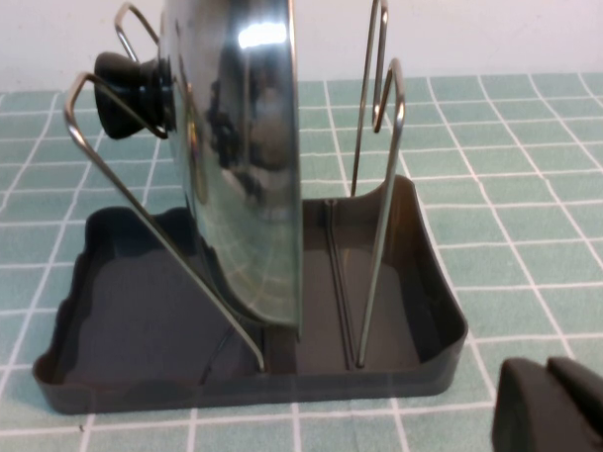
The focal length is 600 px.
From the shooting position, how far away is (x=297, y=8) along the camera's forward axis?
1.867 feet

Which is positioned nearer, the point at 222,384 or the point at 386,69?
the point at 222,384

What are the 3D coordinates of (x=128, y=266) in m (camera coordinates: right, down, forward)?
(-0.111, 0.026, 0.384)

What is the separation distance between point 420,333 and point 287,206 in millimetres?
185

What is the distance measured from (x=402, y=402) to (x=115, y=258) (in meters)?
0.202

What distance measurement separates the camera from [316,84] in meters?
0.609

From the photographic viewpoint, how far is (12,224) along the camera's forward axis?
1.369ft

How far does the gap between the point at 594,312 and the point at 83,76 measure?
0.319 m

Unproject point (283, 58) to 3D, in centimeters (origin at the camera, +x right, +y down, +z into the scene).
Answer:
(-0.5, -4.8, 17.3)

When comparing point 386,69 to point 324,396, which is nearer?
point 324,396

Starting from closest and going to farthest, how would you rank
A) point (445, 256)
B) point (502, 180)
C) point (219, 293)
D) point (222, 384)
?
point (219, 293), point (222, 384), point (445, 256), point (502, 180)

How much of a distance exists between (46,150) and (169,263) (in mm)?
185

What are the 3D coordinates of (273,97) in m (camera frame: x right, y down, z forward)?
(-0.008, -0.038, 0.177)

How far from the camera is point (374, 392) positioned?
1.021 ft

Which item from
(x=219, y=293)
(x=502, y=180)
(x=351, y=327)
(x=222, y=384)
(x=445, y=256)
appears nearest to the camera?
(x=219, y=293)

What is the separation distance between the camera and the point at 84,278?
0.365m

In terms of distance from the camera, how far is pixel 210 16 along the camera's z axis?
0.590 feet

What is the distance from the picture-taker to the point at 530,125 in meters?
0.552

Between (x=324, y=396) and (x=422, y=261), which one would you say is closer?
(x=324, y=396)

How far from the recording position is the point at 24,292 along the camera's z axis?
36.4cm

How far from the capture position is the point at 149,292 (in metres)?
0.368

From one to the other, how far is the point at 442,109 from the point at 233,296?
0.396 meters

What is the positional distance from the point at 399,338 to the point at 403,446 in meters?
0.072
